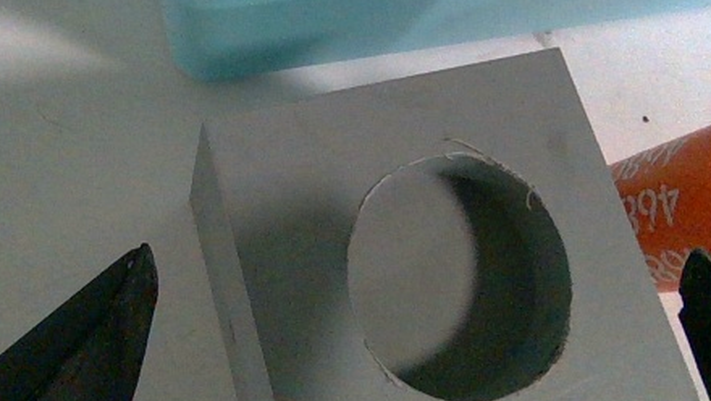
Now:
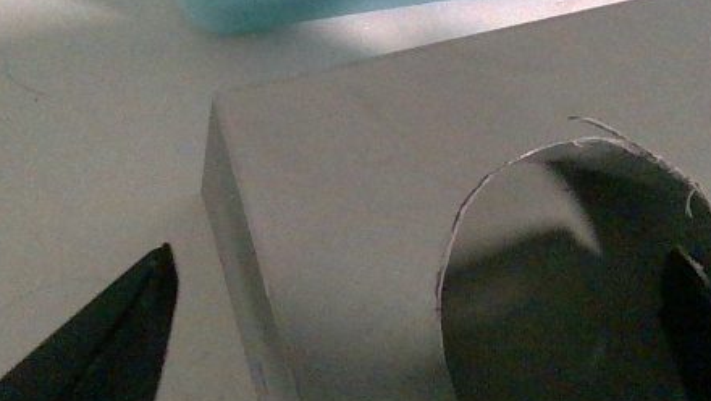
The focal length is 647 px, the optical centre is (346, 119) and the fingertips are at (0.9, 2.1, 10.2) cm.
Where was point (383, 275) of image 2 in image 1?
[310, 244]
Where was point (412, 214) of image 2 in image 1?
[331, 202]
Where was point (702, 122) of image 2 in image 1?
[541, 143]
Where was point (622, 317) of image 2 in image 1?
[483, 281]
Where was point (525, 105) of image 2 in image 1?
[415, 130]
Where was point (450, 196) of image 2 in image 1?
[358, 190]
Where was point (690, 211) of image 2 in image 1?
[529, 205]
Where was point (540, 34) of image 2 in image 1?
[427, 86]
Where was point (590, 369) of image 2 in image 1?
[457, 315]
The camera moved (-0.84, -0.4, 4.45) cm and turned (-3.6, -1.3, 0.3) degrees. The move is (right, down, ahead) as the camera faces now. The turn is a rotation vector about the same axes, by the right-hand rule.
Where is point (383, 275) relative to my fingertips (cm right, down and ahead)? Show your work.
Match in image 1: (310, 244)
Lens distortion: small
With the camera's turn undone = (310, 244) rotated by (3.6, 1.3, -0.3) degrees = (326, 202)
Disparity in y = 202 - 275 = -73 px
Pixels from centre = 202 - 119 = 83 px
Depth = (focal length * move down - pixels from centre * move ahead) / disparity = (647 * (-0.4) - 83 * 4.45) / (-73) = (-258.8 - 369.35) / (-73) = -628.15 / (-73) = 8.6 cm
Right of the camera = (x - centre x) * depth / focal length = (383 - 346) * 8.6 / 647 = 0.5 cm
Down from the camera = (y - centre y) * depth / focal length = (275 - 119) * 8.6 / 647 = 2.1 cm
From the fingertips = (right, down, depth) - fingertips = (0.5, 2.1, 8.6) - (0.9, 2.1, 10.2) = (-0.4, 0.0, -1.6) cm
Would the fingertips close on that exact spot? yes
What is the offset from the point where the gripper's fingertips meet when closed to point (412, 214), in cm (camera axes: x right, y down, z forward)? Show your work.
Match in image 1: (331, 202)
Lens distortion: small
With the camera's turn undone = (331, 202) rotated by (3.6, 1.3, -0.3) degrees = (346, 161)
Disparity in x = 346 - 412 = -66 px
Pixels from centre = 346 - 346 = 0 px
Depth = (focal length * move right - pixels from centre * move ahead) / disparity = (647 * (-0.84) - 0 * 4.45) / (-66) = (-543.48 - 0) / (-66) = -543.48 / (-66) = 8.2 cm
Right of the camera = (x - centre x) * depth / focal length = (412 - 346) * 8.2 / 647 = 0.8 cm
Down from the camera = (y - centre y) * depth / focal length = (214 - 119) * 8.2 / 647 = 1.2 cm
From the fingertips = (right, down, depth) - fingertips = (0.8, 1.2, 8.2) - (0.9, 2.1, 10.2) = (-0.1, -0.9, -2.0) cm
Would the fingertips close on that exact spot? maybe
